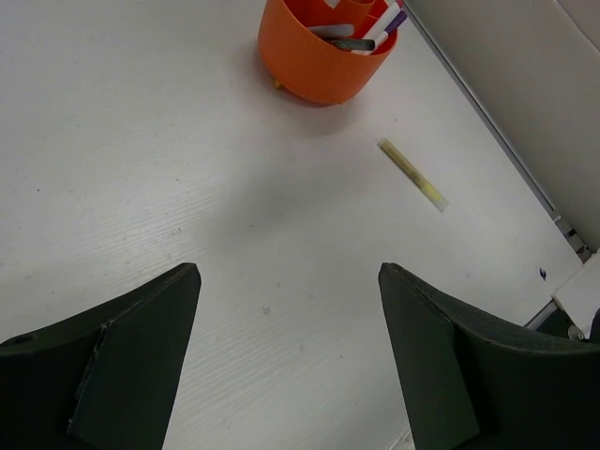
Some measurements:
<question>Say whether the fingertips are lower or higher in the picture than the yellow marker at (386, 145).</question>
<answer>lower</answer>
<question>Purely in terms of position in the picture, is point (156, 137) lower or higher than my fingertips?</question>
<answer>higher</answer>
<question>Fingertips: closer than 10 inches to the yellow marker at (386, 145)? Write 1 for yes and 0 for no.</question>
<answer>0</answer>
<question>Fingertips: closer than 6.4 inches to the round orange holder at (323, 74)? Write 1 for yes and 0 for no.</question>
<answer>0</answer>
